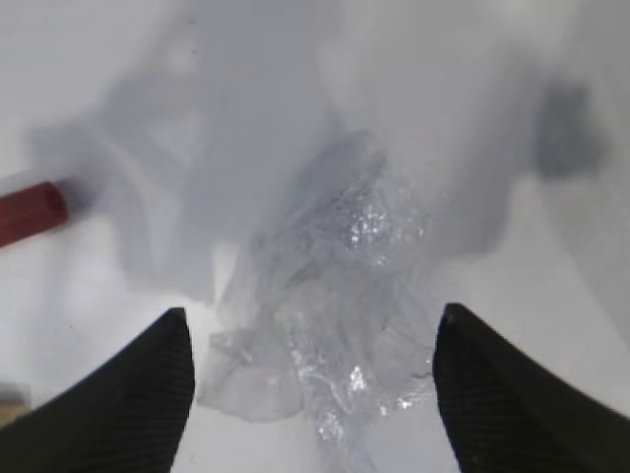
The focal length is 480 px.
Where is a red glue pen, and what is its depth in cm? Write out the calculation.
Pixel: (29, 211)
Opposite edges: (21, 190), (36, 234)
Span in the image = sqrt((36 - 21)^2 + (234 - 190)^2) = 46 px
Physical span: about 1.2 cm
Depth = focal length * physical span / span in the image = 480 * 1.2 / 46 = 12.5 cm
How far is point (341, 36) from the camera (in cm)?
12.9
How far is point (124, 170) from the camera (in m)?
0.130
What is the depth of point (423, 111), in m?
0.137
